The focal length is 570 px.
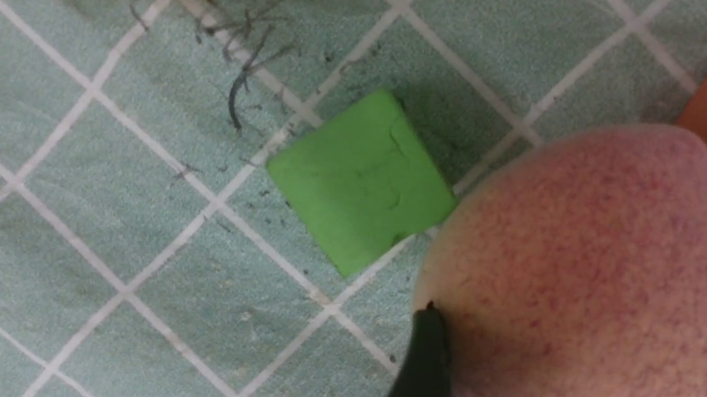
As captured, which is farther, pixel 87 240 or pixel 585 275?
pixel 87 240

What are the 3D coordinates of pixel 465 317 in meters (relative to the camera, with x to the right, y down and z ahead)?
(0.020, 0.021, 0.101)

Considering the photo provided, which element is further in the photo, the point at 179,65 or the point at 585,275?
the point at 179,65

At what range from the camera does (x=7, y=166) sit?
0.177 metres

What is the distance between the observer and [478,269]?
0.335ft

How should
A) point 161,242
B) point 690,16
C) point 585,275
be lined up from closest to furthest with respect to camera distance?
point 585,275 < point 690,16 < point 161,242

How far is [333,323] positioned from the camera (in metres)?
0.176

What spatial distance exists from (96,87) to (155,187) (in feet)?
0.105

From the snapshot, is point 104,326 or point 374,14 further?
point 104,326

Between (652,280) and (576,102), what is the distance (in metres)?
0.079

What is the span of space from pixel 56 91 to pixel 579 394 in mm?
158

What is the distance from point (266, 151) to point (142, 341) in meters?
0.073

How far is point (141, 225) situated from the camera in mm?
176

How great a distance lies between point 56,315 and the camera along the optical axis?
184 millimetres

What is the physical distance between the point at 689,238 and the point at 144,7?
0.470 ft

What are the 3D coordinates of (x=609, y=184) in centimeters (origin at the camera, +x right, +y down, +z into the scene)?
(4.4, -0.2, 9.9)

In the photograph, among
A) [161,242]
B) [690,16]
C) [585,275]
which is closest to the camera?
[585,275]

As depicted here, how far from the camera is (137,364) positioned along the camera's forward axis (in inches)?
7.24

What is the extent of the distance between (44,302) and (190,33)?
9.6cm

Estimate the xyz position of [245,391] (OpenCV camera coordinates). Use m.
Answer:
(-0.034, 0.061, 0.181)

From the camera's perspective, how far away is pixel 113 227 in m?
0.177

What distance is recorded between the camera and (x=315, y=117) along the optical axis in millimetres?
162

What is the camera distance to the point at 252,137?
0.545 ft
